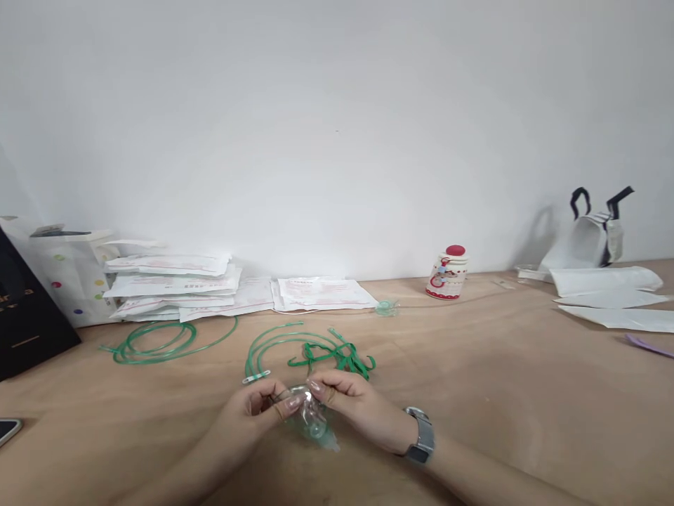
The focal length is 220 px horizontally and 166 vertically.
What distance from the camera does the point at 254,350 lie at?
1.247 feet

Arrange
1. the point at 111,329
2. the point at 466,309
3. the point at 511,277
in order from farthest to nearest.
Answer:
the point at 511,277 → the point at 466,309 → the point at 111,329

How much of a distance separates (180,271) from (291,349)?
12.05 inches

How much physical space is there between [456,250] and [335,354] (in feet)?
1.438

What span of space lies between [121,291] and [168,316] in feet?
0.407

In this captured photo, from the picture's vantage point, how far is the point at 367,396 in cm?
22.8

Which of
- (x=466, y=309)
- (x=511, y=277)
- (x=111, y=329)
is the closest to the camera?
(x=111, y=329)

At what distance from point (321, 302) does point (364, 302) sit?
0.375 ft

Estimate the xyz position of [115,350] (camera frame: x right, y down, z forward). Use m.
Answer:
(-0.409, 0.241, 0.338)

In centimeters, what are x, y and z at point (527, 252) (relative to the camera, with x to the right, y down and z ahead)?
(61.9, -0.3, 88.3)

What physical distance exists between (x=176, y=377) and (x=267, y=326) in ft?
0.637

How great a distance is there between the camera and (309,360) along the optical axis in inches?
14.80

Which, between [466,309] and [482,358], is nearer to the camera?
[482,358]

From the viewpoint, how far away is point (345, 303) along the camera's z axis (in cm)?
56.7

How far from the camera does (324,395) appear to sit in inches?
9.00

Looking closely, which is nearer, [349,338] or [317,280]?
[349,338]

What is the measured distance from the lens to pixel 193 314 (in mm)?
421

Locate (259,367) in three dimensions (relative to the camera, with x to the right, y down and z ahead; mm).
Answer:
(-129, 253, 349)

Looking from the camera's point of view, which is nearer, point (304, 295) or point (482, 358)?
point (482, 358)

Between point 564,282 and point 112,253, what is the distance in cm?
112.8

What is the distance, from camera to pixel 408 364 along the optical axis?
0.403 m

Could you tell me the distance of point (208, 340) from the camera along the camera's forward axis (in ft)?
1.318

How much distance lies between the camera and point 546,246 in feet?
2.938
